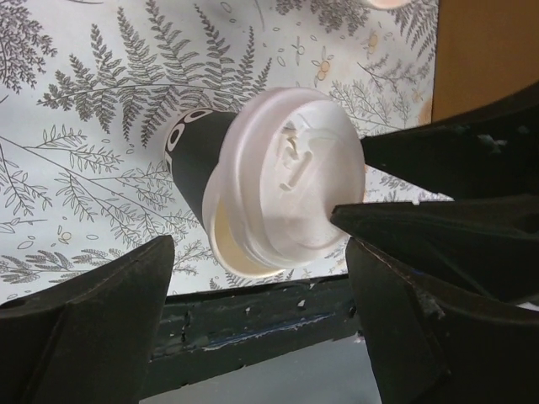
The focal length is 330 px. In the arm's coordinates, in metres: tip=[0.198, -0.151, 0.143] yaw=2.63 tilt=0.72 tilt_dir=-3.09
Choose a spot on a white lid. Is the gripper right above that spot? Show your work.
White lid: pixel (292, 162)
Spot straight below the gripper: (256, 242)
Error right in the image ≈ 0.024 m
Error up in the image ≈ 0.032 m
Image right, in the arm's axes = (cos(yaw), sin(yaw)) = (cos(2.63), sin(2.63)) = (-0.872, 0.490)
Image up, in the arm's axes = (-sin(yaw), cos(yaw)) = (-0.490, -0.872)
Move = error right * image right + error up * image up = 0.024 * (-0.872, 0.490) + 0.032 * (-0.490, -0.872) = (-0.037, -0.016) m
Goal = tip + move = (0.198, -0.151) + (-0.037, -0.016) = (0.161, -0.167) m
Length of the move = sqrt((-0.037)^2 + (-0.016)^2) = 0.040 m
Lined up (within 0.02 m)? 0.040 >= 0.02, so no
